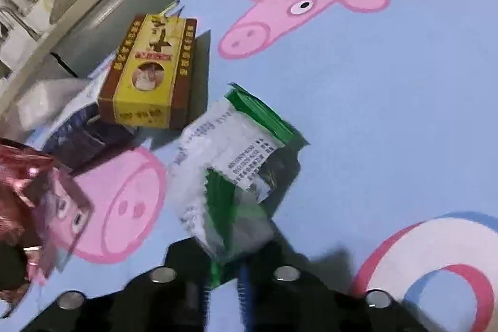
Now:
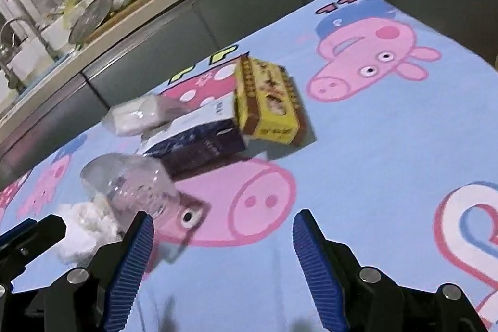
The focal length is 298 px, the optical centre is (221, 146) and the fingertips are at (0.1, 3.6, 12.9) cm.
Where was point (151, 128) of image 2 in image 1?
[51, 117]
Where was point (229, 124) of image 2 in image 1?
[95, 110]
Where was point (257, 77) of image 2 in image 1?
[141, 40]
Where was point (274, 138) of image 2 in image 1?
[144, 123]
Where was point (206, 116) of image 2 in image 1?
[81, 100]
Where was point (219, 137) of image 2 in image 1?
[91, 126]
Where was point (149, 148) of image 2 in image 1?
[45, 143]
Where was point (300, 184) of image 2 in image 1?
[170, 187]
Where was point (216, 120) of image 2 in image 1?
[84, 106]
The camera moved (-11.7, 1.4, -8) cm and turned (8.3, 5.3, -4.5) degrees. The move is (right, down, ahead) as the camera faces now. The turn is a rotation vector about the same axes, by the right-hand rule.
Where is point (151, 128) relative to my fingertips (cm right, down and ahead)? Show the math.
In image 1: (51, 117)
Lens distortion: too large to triangulate
Depth ≈ 32.8 cm
Right of the camera ≈ -7.9 cm
Down from the camera ≈ -2.0 cm
Offset = (right, down, depth) − fingertips = (-7.9, -2.0, 32.8) − (0.1, 3.6, 12.9) = (-8.0, -5.6, 19.9) cm
Is that point where the fingertips would close? no
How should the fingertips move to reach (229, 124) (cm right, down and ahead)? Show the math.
In image 1: (95, 110)
Lens distortion: small
Corrected for the turn = (95, 110) rotated by (-8.3, -5.3, 4.5) degrees = (64, 141)
Shift in x = 64 − 229 = -165 px
Pixels from centre = 64 − 221 = -157 px
Depth = (focal length × move right − pixels from centre × move ahead) / shift = (298 × (-11.7) − (-157) × (-8)) / (-165) = (-3486.6 − 1256) / (-165) = -4742.6 / (-165) = 28.7 cm
Right of the camera = (x − centre x) × depth / focal length = (229 − 221) × 28.7 / 298 = 0.8 cm
Down from the camera = (y − centre y) × depth / focal length = (124 − 146) × 28.7 / 298 = -2.1 cm
Offset = (right, down, depth) − fingertips = (0.8, -2.1, 28.7) − (0.1, 3.6, 12.9) = (0.7, -5.7, 15.8) cm
Is that point where the fingertips would close? no
